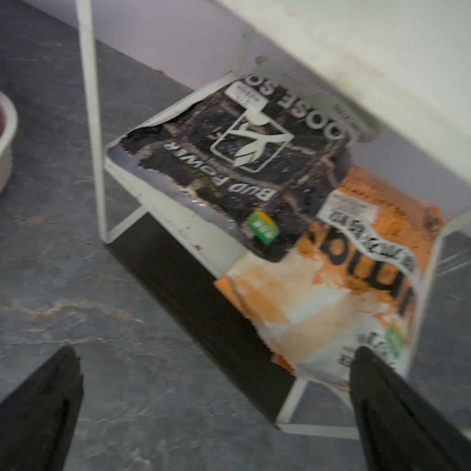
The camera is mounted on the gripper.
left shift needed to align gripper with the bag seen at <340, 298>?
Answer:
No
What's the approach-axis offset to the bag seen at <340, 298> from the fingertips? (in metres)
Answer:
0.091 metres or so.
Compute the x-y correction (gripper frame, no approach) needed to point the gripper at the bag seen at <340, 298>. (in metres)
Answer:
Move the gripper 0.085 metres to the right and 0.062 metres down.
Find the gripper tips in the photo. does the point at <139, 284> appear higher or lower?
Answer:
In the photo, the point at <139, 284> appears higher than the gripper tips.
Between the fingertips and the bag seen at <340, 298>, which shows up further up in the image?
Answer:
In the image, the bag seen at <340, 298> appears further up.
